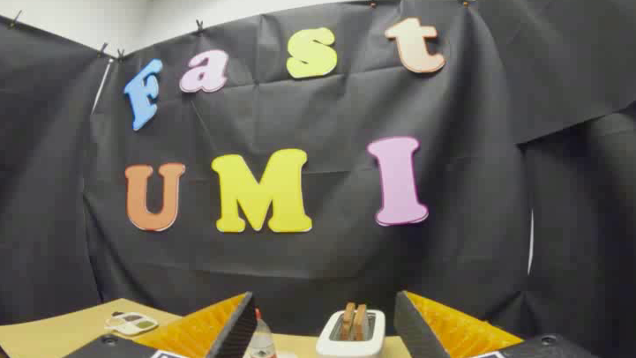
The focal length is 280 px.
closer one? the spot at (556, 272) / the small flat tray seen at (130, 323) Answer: spot at (556, 272)
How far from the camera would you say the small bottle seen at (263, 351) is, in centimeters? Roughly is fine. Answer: 47
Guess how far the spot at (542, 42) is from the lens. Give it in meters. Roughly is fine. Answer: 0.49
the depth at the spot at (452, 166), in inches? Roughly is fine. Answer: 31
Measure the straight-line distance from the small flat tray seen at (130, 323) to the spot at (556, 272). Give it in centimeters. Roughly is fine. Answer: 128
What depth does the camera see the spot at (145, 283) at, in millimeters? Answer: 932
